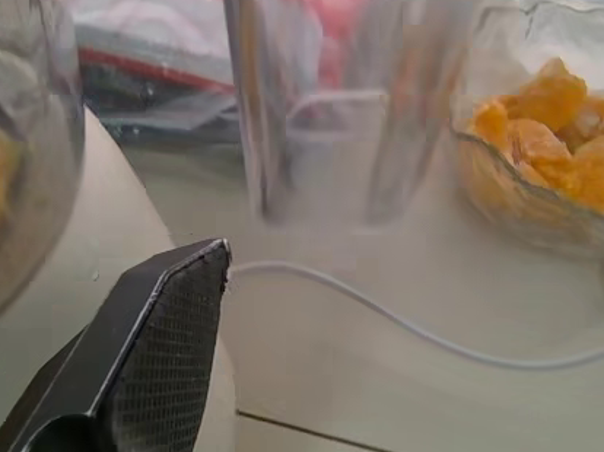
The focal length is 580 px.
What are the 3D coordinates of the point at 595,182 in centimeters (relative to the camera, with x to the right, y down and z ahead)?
(15.4, -2.3, 29.1)

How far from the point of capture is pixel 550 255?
0.301 metres

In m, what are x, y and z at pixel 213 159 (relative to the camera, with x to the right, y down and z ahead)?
(-0.047, -0.037, 0.313)

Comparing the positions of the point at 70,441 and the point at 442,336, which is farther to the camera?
the point at 442,336

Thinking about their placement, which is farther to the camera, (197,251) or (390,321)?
(390,321)

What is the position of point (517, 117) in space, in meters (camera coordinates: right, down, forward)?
(0.122, -0.062, 0.316)

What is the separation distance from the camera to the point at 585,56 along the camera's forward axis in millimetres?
351

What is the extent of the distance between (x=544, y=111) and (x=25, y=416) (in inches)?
12.72

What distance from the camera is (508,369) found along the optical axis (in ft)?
0.861

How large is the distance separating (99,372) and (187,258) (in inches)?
1.01

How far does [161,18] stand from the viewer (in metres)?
0.290

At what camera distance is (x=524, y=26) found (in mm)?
356

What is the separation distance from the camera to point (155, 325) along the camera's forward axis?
2.74 inches

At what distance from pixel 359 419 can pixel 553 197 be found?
0.465ft

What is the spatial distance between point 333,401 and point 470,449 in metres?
0.061

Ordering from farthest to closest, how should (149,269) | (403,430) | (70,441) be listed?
(403,430) > (149,269) > (70,441)

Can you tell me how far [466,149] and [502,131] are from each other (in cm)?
3.0

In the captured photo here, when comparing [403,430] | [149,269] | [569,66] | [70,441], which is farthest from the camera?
[569,66]

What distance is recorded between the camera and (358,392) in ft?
0.826

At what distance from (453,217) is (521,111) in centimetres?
7.5

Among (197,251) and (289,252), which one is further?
(289,252)

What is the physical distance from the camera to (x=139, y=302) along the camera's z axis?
7.1 cm

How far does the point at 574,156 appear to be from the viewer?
0.993ft
